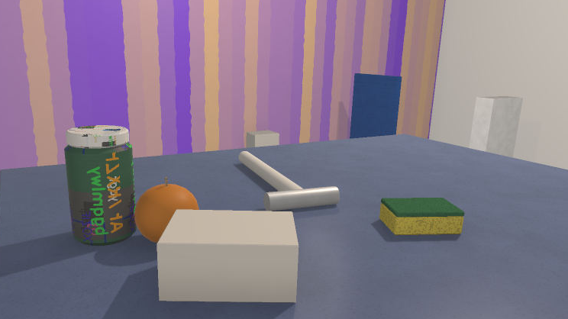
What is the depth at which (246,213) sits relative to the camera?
44.4 centimetres

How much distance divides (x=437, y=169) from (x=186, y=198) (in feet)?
1.90

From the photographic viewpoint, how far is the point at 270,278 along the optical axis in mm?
379

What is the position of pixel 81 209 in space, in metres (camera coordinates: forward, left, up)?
(0.468, 0.220, -0.054)

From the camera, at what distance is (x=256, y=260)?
1.228 feet

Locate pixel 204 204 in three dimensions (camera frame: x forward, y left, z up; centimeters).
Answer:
(63.2, 11.7, -6.5)

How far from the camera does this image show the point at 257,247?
372 mm

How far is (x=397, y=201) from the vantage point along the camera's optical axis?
1.897ft

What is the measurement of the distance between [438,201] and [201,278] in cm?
35.1

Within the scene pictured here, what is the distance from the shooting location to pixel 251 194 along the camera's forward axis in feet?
2.25

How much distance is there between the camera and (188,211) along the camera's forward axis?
44.2cm

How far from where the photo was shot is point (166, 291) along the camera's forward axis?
1.238 feet

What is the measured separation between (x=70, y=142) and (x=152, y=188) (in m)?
0.10

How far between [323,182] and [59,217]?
1.361 ft

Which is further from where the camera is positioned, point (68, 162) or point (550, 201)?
point (550, 201)

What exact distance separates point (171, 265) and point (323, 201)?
11.99 inches

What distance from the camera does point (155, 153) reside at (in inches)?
111.57

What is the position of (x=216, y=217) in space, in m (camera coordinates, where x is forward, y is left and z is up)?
(0.430, 0.067, -0.057)

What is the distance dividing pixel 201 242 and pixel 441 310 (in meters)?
0.22
